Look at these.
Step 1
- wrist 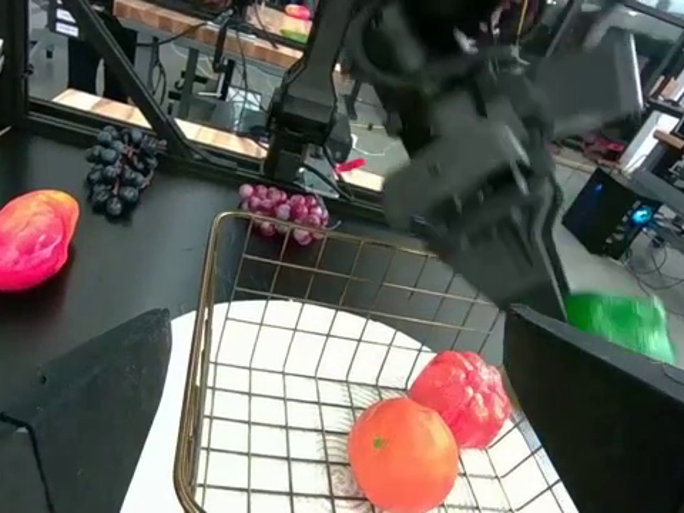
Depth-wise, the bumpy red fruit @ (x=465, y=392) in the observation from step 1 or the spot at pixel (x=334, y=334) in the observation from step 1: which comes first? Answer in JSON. {"answer": "bumpy red fruit @ (x=465, y=392) in the observation from step 1"}
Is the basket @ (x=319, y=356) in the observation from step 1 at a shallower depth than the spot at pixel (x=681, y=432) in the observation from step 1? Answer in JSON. {"answer": false}
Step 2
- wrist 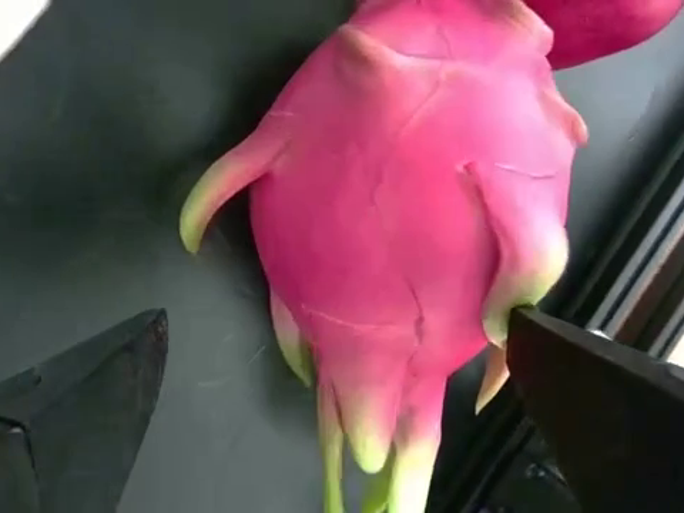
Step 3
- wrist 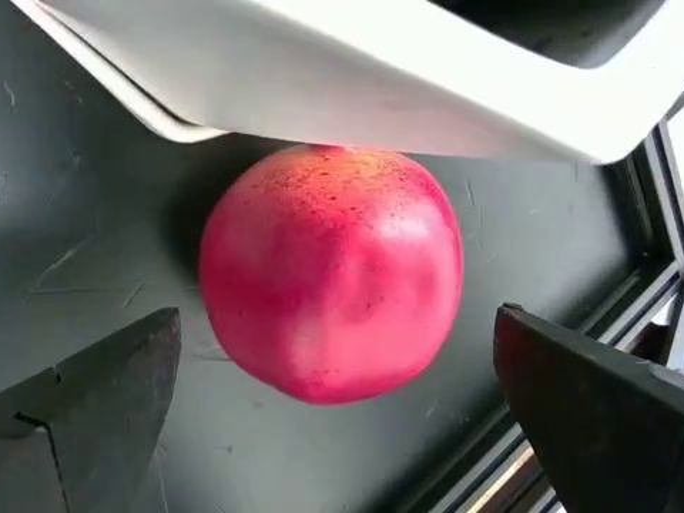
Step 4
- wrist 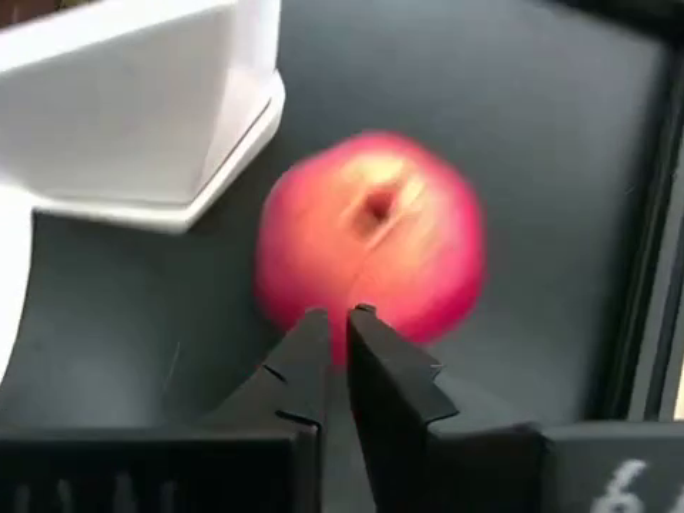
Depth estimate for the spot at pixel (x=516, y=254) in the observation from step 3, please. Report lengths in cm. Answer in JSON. {"answer_cm": 23.7}
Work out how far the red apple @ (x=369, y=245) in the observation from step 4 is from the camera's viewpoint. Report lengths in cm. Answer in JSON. {"answer_cm": 14.8}
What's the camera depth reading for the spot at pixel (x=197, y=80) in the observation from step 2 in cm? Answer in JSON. {"answer_cm": 14.0}
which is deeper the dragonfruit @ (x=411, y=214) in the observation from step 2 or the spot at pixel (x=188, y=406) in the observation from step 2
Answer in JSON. {"answer": "spot at pixel (x=188, y=406) in the observation from step 2"}
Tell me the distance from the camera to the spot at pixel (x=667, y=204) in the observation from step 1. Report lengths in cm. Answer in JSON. {"answer_cm": 324.7}
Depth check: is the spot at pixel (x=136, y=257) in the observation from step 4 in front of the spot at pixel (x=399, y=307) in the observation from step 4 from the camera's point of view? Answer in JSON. {"answer": false}
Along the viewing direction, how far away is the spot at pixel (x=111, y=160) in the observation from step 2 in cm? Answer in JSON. {"answer_cm": 13.5}
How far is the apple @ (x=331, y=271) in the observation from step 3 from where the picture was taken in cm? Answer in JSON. {"answer_cm": 10.6}
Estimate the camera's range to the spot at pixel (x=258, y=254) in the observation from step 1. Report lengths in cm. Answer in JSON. {"answer_cm": 51.3}
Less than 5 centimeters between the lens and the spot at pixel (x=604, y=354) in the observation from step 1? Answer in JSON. {"answer": false}
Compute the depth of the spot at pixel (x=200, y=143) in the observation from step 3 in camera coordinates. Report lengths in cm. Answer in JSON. {"answer_cm": 15.4}
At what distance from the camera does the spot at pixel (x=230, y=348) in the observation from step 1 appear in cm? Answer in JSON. {"answer_cm": 38.3}
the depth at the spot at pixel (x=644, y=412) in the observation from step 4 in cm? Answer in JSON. {"answer_cm": 20.1}
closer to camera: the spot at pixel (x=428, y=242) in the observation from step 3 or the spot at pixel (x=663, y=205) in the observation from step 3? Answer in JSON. {"answer": "spot at pixel (x=428, y=242) in the observation from step 3"}
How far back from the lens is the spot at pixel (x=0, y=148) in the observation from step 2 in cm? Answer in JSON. {"answer_cm": 12.4}
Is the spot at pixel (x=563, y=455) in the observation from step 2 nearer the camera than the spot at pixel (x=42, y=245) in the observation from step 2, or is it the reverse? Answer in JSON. {"answer": "spot at pixel (x=563, y=455) in the observation from step 2"}
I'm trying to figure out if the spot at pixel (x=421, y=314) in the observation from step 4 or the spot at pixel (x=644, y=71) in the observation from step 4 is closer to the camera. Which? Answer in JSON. {"answer": "spot at pixel (x=421, y=314) in the observation from step 4"}
